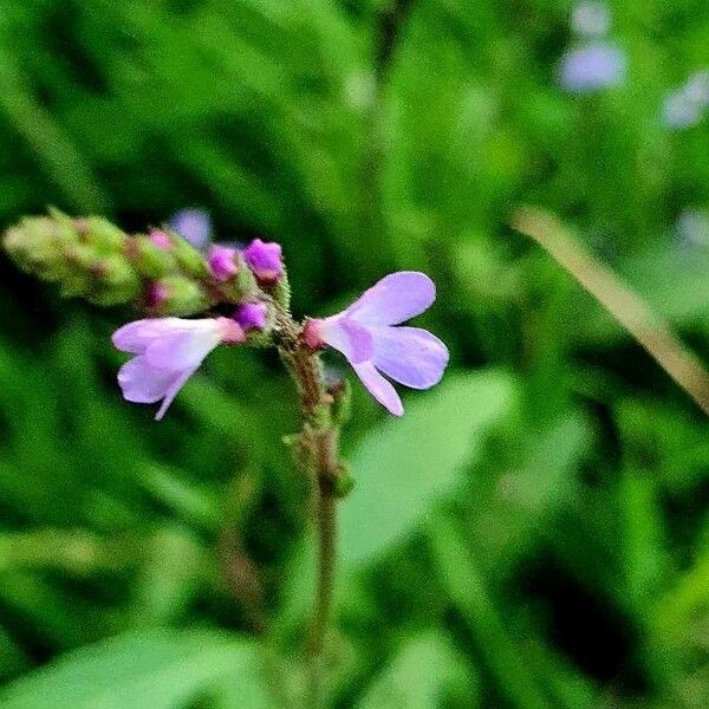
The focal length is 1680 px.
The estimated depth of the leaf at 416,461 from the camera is 9.0 cm.
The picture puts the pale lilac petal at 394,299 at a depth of 5.7 cm.
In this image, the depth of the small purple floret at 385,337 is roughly 5.8 cm.
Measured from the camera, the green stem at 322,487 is 6.4 cm away.
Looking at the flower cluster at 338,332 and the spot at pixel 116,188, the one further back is the spot at pixel 116,188.
